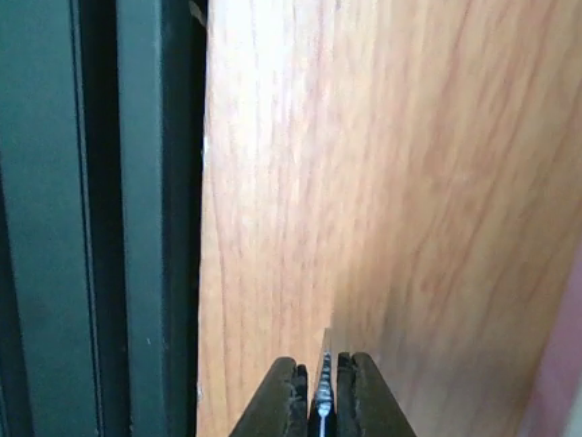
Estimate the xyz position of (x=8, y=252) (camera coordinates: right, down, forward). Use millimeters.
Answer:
(-67, 8, 127)

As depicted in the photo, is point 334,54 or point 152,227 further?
point 152,227

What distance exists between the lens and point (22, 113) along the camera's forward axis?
4.26 inches

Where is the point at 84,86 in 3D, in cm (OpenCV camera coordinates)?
(-4.0, -2.5, 10.2)

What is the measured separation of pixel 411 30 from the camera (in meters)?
0.09

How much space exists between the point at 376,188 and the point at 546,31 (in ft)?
0.12

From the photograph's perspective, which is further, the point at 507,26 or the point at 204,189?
the point at 204,189

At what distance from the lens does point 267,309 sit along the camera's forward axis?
4.45 inches

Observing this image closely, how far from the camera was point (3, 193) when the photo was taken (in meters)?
0.12

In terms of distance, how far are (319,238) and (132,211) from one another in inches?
1.55

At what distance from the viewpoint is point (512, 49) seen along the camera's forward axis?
0.08 meters

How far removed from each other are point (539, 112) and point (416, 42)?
2.3cm

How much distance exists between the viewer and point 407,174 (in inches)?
3.70

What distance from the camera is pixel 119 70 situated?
0.10 metres

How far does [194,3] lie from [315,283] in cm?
5.8

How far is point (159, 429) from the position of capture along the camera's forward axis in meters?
0.13

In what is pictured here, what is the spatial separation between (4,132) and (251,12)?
0.06 m

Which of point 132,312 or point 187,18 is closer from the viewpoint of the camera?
point 187,18

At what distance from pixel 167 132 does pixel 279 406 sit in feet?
0.18

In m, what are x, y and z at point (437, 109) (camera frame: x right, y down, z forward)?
(0.025, -0.019, 0.088)

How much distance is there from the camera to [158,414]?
0.429ft
